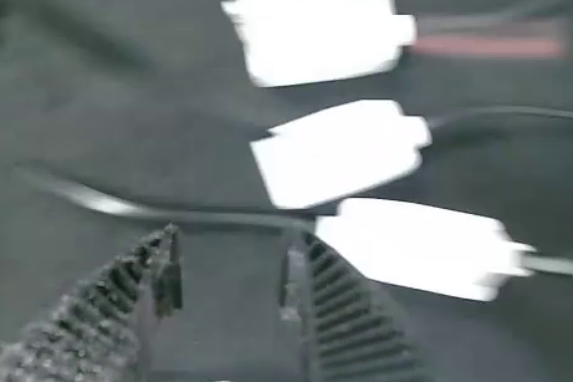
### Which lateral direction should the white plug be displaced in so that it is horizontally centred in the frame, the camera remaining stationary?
left

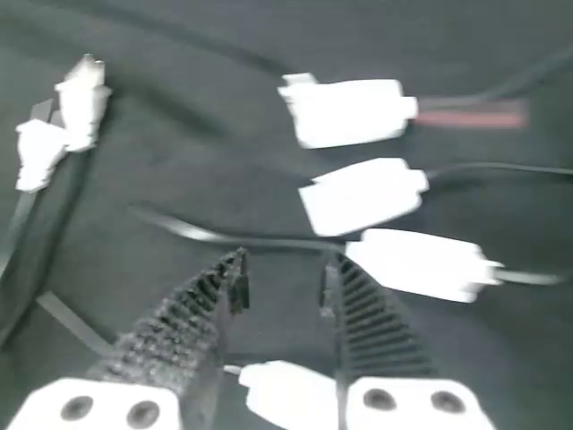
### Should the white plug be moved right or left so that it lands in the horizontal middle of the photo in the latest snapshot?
left

